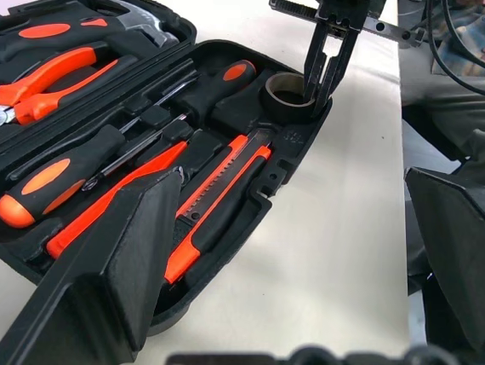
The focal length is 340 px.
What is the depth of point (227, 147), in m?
0.235
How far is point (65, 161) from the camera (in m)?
0.196
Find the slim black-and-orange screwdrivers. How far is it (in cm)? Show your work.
Pixel: (67, 179)
Opposite edges: (49, 161), (73, 194)
Size in the image = √((73 - 49)² + (194 - 161)²) = 41 px
Real size ≈ 2.4 cm
Distance from the camera = focal length × real size / size in the image = 340 × 2.4 / 41 = 19.9 cm
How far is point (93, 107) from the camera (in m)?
0.228
